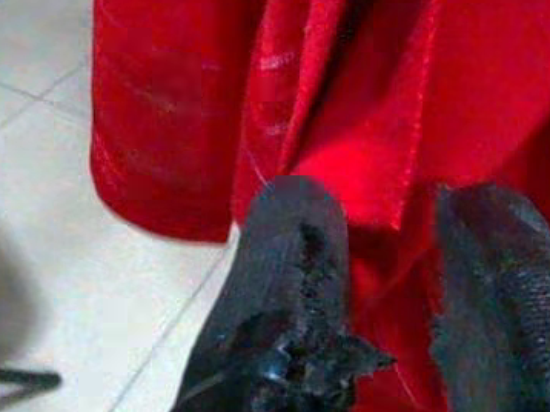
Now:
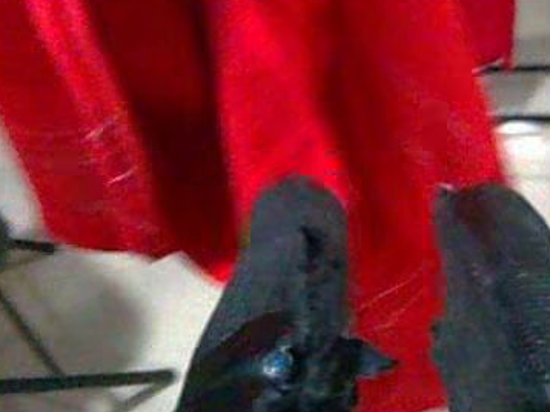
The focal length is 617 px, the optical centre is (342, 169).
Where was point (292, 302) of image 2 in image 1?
on the gripper
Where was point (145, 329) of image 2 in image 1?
[32, 319]
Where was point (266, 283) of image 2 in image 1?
on the gripper
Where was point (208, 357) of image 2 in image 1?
on the gripper
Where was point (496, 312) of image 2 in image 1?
on the gripper
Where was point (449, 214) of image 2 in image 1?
on the gripper
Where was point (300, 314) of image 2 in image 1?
on the gripper
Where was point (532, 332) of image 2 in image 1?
on the gripper
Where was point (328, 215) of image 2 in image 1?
on the gripper
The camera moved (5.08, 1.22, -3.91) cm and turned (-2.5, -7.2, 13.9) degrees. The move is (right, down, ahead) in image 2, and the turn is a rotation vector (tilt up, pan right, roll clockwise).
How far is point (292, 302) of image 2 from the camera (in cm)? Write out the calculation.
Same point in image 1: it moves with the camera, so can't triangulate
Estimated depth ≈ 6.8 cm
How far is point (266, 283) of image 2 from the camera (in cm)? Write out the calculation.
Same point in image 1: it moves with the camera, so can't triangulate
Estimated depth ≈ 7.0 cm
